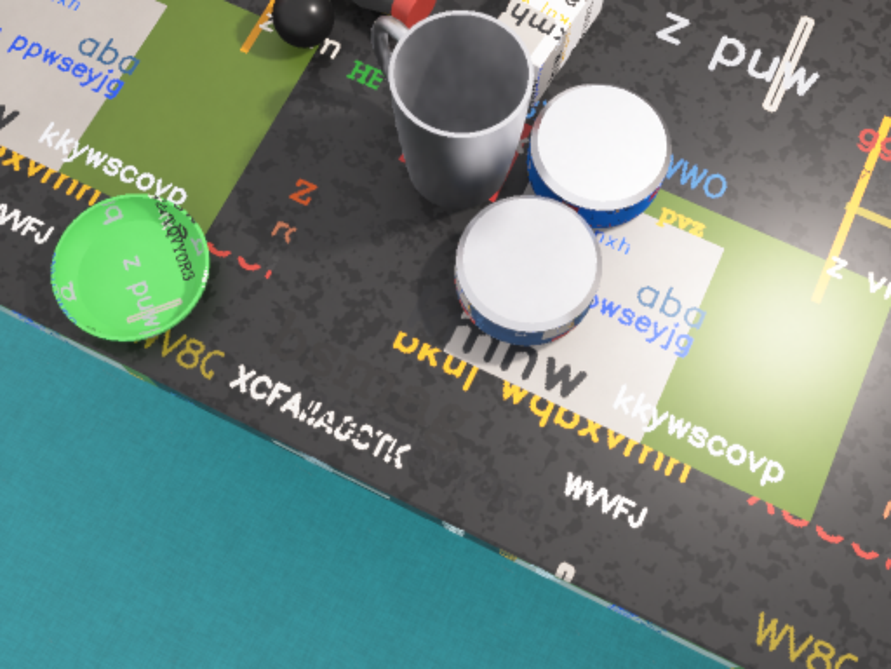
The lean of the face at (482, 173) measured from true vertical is 4°.
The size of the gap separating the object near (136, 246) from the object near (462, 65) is 5.0 in.
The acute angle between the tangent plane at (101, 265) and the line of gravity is 90°.
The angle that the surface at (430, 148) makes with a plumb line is 2°.
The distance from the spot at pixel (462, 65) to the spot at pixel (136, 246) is 8.8 in.
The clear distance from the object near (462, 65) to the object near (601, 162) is 0.3 in.
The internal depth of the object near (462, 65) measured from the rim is 4.0 in.
